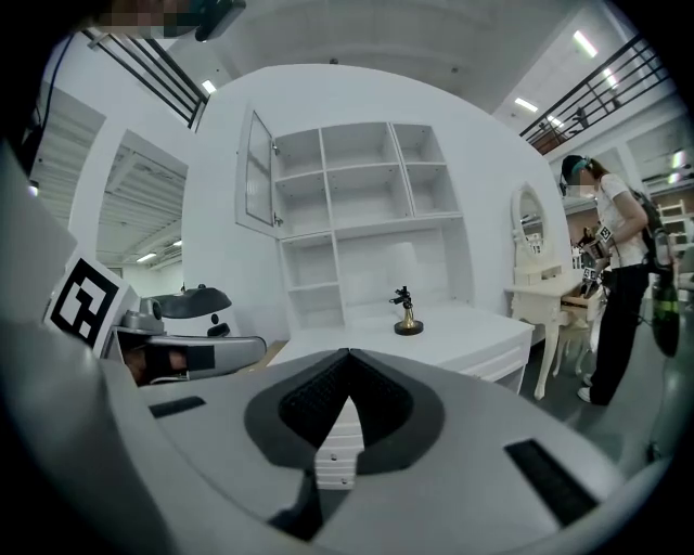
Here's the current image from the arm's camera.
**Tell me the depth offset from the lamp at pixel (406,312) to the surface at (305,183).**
17.4 centimetres

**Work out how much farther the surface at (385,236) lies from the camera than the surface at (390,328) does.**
27.4 centimetres

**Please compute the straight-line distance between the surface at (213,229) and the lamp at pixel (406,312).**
157.1 centimetres

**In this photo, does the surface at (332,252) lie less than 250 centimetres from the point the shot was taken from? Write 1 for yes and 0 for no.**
1

